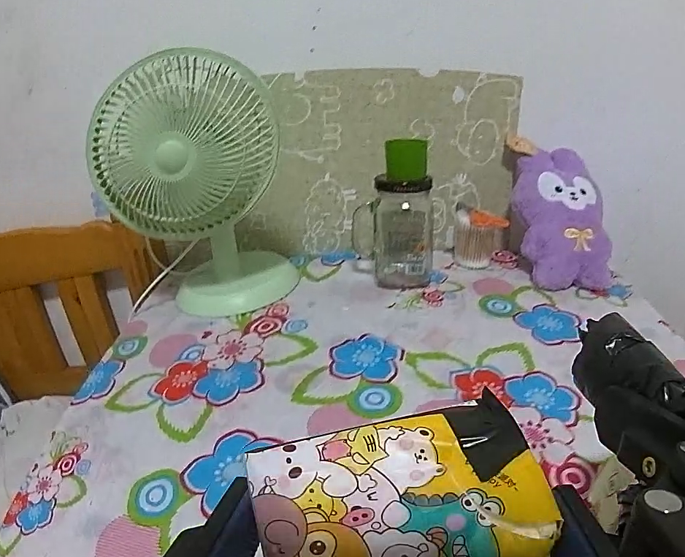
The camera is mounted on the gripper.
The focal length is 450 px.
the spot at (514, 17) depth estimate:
21.8 inches
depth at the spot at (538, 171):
23.2 inches
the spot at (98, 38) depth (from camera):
22.5 inches
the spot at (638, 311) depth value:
19.8 inches
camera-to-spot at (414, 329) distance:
19.3 inches
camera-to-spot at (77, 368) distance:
31.5 inches
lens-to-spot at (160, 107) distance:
16.2 inches
